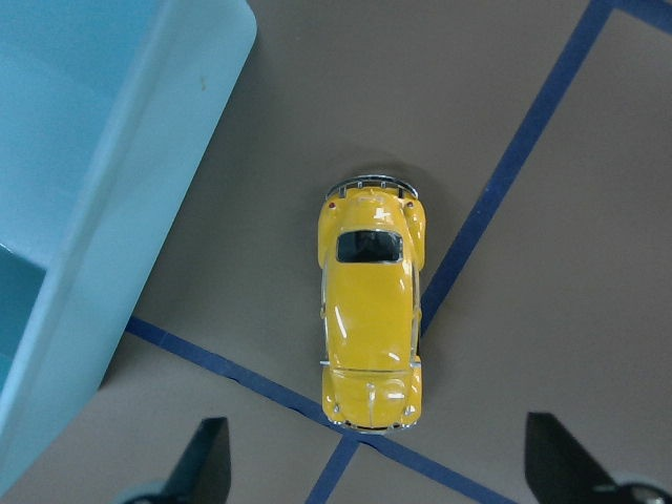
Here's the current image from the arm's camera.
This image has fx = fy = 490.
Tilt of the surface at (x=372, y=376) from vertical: 81°
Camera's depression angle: 76°
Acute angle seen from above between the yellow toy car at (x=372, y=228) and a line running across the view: 89°
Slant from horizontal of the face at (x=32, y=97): 1°
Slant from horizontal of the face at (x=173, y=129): 84°
